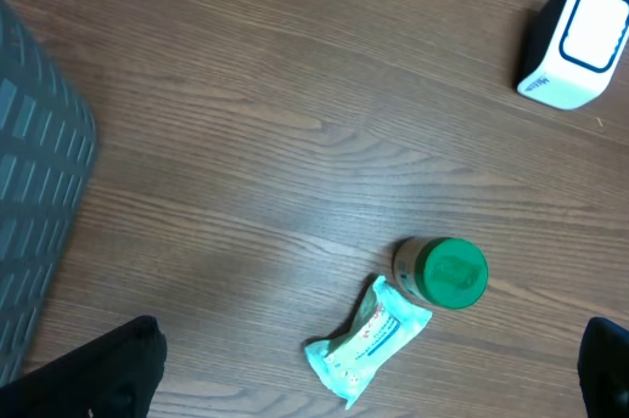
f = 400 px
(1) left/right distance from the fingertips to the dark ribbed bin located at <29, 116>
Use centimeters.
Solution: Left by 20.1 cm
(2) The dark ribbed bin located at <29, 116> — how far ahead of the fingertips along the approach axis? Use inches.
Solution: 6.6 in
